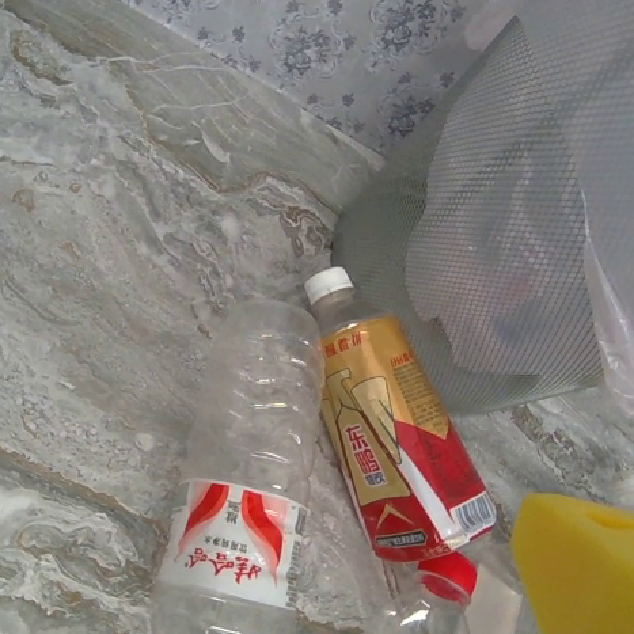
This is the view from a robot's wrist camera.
In image pixel coordinates, with x growing rightward, does the red-and-white label at pixel (x=236, y=541) have a larger x value than the gold-and-red bottle at pixel (x=391, y=454)?
no
Which way does the red-and-white label at pixel (x=236, y=541) slide in the picture if it's pulled toward the gold-and-red bottle at pixel (x=391, y=454), left or right?
right
Is the bin at pixel (x=505, y=240) neither left of the centre nor in the exact middle of the photo?
yes
